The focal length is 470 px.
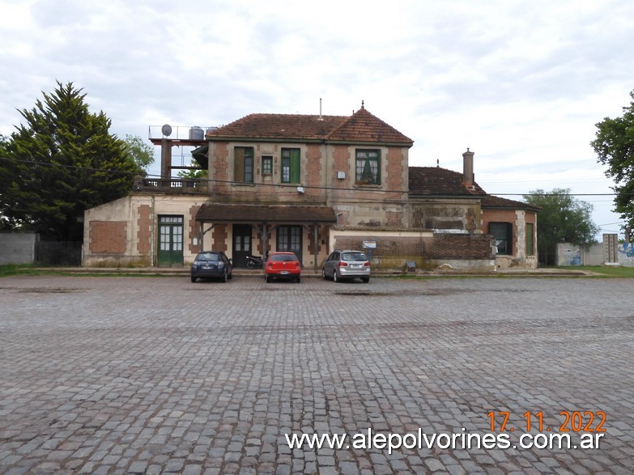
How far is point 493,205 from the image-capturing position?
33531 mm

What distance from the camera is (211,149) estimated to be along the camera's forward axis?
29.3 m

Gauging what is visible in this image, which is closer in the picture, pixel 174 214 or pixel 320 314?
pixel 320 314

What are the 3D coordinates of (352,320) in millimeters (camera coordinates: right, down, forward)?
(850, 1970, 11297)

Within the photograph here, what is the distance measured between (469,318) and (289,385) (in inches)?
278

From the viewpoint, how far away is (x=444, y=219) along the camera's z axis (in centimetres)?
3152

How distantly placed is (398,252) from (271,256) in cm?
830

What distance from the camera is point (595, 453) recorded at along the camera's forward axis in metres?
3.89

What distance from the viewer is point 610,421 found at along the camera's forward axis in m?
4.57

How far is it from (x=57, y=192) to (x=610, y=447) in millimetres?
33526

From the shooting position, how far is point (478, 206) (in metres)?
31.7

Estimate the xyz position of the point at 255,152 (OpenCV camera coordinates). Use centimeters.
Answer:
(-385, -532, 2964)

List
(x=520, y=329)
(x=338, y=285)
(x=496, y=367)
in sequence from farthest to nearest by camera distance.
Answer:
(x=338, y=285)
(x=520, y=329)
(x=496, y=367)

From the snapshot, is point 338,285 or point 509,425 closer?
point 509,425

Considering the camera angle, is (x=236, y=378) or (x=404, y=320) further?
(x=404, y=320)

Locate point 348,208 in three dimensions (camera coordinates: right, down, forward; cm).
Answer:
(200, -184, 2995)

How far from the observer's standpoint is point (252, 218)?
89.1ft

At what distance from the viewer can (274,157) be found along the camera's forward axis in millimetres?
29750

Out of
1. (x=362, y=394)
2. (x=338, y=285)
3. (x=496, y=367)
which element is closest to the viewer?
(x=362, y=394)

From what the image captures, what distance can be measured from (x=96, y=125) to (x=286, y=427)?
110ft

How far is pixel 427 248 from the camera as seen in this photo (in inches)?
1097

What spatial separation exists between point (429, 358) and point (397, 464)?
12.3ft

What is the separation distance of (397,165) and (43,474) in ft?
93.6
